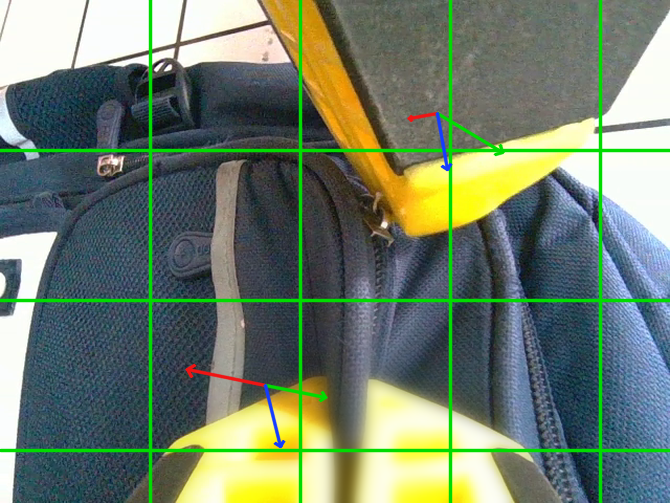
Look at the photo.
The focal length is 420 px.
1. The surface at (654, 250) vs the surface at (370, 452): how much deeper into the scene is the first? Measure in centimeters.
It's 6.5 cm deeper.
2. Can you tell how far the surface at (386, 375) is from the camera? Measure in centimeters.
Somewhere near 10.9 cm.
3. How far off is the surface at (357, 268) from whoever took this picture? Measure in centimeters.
Roughly 8.2 cm.
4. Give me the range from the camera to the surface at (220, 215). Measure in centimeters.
Close to 11.7 cm.
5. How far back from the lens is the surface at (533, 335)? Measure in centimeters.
Roughly 11.2 cm from the viewpoint.
